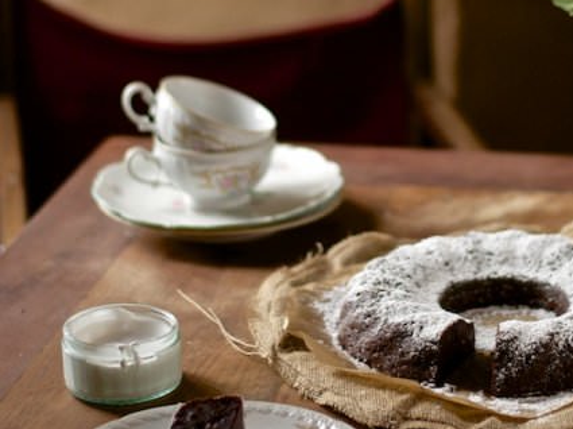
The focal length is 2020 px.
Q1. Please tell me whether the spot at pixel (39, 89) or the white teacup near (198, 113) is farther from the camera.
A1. The spot at pixel (39, 89)

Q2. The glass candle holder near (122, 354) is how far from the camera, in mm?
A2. 1270 mm

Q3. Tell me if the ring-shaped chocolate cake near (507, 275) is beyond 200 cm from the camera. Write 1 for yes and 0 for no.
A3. 0

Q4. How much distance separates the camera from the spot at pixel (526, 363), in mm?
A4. 1273 mm

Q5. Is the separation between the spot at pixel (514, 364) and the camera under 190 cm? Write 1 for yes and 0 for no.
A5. 1

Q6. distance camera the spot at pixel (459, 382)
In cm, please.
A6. 129.9 cm

